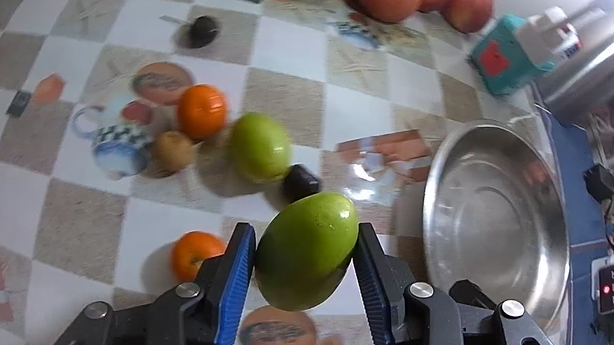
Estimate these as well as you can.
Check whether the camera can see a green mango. Yes
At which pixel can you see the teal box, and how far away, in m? (501, 62), 0.309 m
